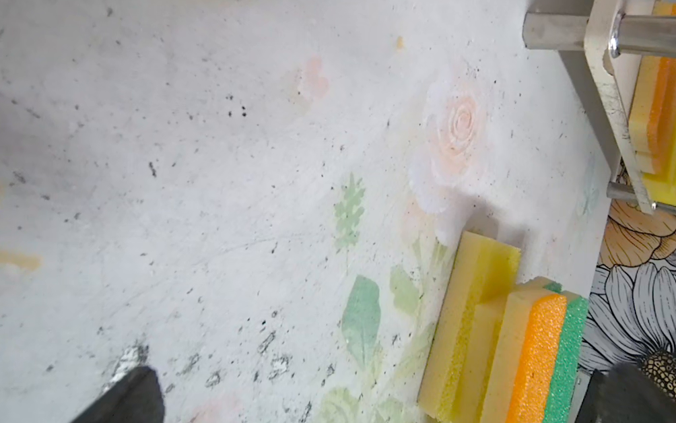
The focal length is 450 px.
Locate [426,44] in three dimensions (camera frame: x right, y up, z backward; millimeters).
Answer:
(48, 85, -232)

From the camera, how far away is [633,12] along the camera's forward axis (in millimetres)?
301

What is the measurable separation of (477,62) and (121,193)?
22.3cm

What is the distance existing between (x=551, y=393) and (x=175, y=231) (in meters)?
0.300

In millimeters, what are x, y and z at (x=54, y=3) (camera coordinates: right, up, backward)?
(-70, 49, -115)

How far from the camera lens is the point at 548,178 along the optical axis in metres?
0.438

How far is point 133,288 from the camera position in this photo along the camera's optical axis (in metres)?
0.153

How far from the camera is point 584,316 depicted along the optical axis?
0.374 metres

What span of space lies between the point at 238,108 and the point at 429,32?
0.408 ft

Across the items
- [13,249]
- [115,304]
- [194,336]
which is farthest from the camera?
[194,336]

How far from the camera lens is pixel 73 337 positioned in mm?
143

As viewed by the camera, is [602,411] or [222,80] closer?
[602,411]

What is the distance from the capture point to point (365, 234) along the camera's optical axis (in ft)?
0.765

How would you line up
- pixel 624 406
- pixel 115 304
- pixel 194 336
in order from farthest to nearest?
1. pixel 194 336
2. pixel 115 304
3. pixel 624 406

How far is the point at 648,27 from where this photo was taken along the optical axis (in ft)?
0.860

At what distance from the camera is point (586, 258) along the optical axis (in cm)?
63.6

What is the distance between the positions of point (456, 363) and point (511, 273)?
0.253 ft

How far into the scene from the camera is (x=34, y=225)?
0.128m

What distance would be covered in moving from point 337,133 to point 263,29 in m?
0.056

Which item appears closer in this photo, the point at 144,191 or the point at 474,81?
the point at 144,191

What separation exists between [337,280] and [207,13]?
0.421 feet

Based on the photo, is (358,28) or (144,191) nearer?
(144,191)

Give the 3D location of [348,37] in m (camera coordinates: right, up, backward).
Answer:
(0.005, 0.071, -0.190)
